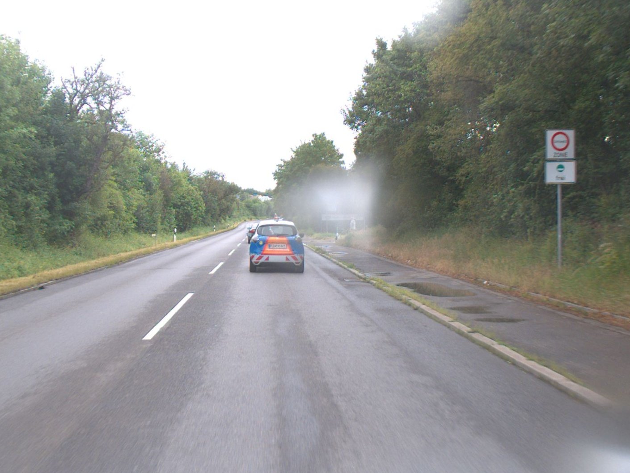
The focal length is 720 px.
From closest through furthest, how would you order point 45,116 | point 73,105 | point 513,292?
point 513,292
point 45,116
point 73,105

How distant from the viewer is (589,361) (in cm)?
790

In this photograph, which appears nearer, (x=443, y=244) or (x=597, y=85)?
(x=597, y=85)

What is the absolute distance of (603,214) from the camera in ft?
54.5

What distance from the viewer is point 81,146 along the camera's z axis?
34.8 metres

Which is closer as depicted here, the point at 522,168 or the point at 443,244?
the point at 522,168

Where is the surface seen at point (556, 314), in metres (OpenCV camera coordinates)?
(3.76, 1.16, 11.47)

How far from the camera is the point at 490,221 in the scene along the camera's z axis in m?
21.3

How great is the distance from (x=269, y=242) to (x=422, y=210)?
10002mm

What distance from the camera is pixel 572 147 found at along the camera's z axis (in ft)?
57.6

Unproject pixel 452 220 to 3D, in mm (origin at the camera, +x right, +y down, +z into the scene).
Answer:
(5027, -556, 26633)

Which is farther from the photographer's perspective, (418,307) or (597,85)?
(597,85)

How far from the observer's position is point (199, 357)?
8067 millimetres

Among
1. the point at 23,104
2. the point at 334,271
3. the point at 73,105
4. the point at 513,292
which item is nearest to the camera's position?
the point at 513,292

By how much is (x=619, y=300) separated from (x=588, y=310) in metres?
0.55

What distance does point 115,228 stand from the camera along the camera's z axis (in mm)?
48387

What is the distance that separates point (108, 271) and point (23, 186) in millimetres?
9843

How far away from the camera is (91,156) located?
113ft

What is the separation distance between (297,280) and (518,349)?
10.7m

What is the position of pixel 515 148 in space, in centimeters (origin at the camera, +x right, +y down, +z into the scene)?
(542, -228, 1975)

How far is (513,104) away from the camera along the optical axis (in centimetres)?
1849

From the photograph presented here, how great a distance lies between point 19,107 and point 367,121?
1564 centimetres

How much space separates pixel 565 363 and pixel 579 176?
35.6 feet
